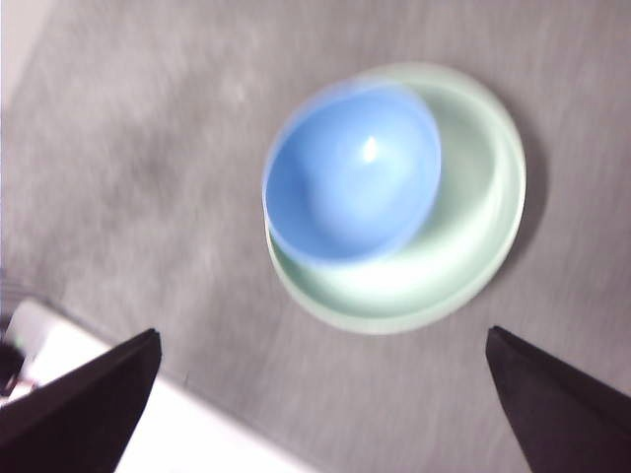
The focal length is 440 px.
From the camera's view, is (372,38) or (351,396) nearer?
(351,396)

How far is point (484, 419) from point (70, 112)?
0.62 m

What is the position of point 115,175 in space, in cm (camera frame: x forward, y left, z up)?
(52.2, 24.2, 6.9)

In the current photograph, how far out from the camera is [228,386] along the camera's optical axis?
0.38 m

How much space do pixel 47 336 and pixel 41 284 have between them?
0.07 m

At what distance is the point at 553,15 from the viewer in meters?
0.32

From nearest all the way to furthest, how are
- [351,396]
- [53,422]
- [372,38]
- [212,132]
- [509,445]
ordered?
[53,422] → [509,445] → [351,396] → [372,38] → [212,132]

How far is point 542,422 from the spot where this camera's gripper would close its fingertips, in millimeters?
55

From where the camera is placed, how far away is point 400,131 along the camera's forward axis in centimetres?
33.9

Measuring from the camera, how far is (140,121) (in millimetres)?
525

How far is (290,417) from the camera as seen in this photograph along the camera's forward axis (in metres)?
0.34

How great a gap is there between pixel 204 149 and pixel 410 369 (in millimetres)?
300

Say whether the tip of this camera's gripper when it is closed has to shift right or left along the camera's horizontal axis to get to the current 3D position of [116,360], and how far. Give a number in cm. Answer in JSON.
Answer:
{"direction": "left", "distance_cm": 4.8}

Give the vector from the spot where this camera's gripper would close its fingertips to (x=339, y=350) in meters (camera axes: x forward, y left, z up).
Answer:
(0.215, -0.011, -0.058)

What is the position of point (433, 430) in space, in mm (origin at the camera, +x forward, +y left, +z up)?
(293, -72, -128)

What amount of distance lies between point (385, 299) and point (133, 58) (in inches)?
18.02

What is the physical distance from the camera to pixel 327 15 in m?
0.43

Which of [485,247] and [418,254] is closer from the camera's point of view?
[485,247]

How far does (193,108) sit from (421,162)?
27.6 centimetres

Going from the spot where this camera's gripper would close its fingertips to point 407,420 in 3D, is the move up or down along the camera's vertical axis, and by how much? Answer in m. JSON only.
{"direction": "down", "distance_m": 0.096}

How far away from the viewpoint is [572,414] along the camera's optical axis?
0.283ft

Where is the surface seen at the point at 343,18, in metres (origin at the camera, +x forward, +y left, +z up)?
(0.417, -0.019, 0.203)

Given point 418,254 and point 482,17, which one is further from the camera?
point 482,17

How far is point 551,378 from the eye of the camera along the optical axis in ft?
0.30

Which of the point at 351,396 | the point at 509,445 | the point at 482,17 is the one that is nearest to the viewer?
the point at 509,445

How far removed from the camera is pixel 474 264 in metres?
0.29

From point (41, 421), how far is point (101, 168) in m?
0.52
